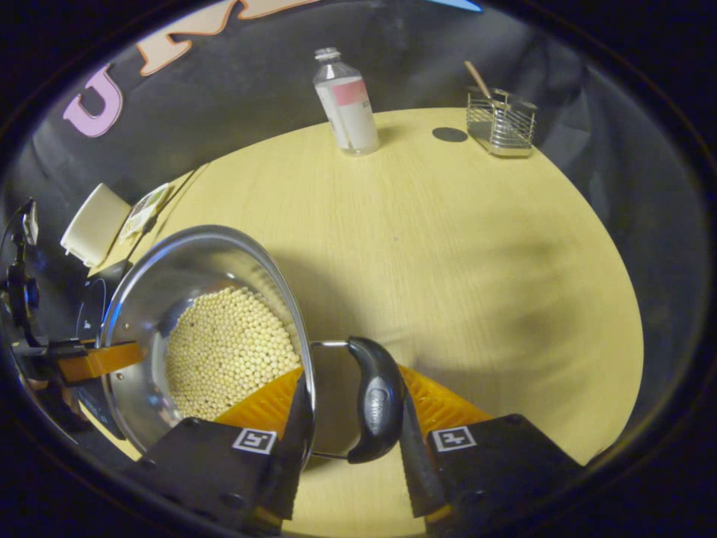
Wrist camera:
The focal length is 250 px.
What's the camera's distance to the red-and-white label at pixel (346, 101)? Answer in millimeters. Just the number.
Answer:
229
Using depth, how far is pixel (541, 320) from the red-and-white label at pixel (346, 101)? Answer in millimeters. Just the number.
Answer:
339
I'd like the distance from the camera to pixel (341, 110). Answer in millimeters. Just the number.
Answer:
243
How far into the scene is pixel (316, 223), counting from the camera? Answer in millimeters. Just the number.
Answer:
259
Would you say pixel (405, 106) sits under 200 millimeters away from the camera? Return a boolean.
Answer:
False
